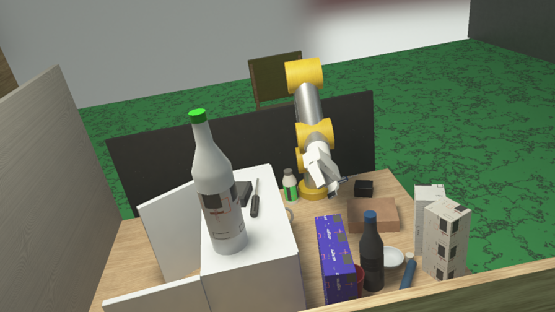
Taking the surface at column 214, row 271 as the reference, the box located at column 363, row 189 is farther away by 59.9 cm.
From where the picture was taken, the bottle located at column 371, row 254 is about 94.7 cm away.
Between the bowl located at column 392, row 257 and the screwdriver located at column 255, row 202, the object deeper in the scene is the bowl.
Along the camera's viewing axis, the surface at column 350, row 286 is 69.4 cm out.
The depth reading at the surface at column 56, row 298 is 94.6 cm.
